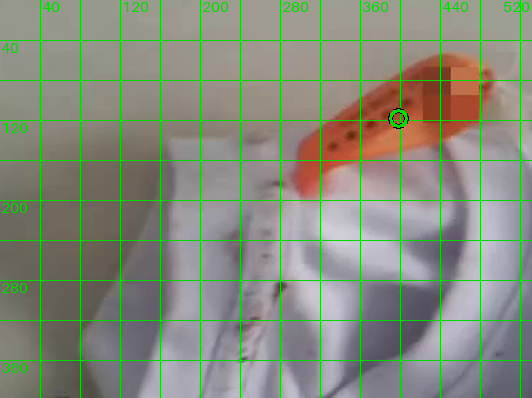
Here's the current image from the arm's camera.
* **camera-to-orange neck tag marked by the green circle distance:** 151 mm
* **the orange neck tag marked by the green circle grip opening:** 15 mm
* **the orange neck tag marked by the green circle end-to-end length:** 49 mm
